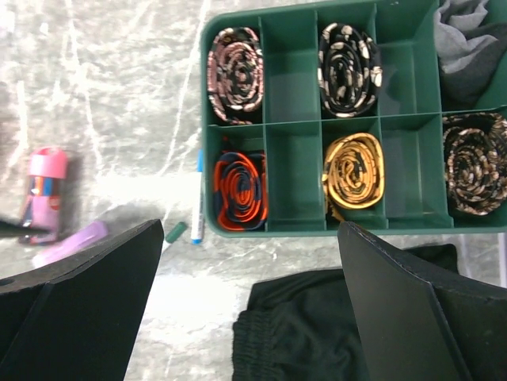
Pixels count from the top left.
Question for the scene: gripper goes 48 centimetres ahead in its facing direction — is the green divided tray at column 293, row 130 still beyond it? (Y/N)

N

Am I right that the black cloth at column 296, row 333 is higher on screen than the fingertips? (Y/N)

N.

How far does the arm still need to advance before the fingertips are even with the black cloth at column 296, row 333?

1.8 centimetres in the pointing direction.

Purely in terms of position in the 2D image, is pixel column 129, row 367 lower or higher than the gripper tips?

Pixel column 129, row 367 is lower in the 2D image.

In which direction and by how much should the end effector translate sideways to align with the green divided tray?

About 4.3 centimetres to the right.

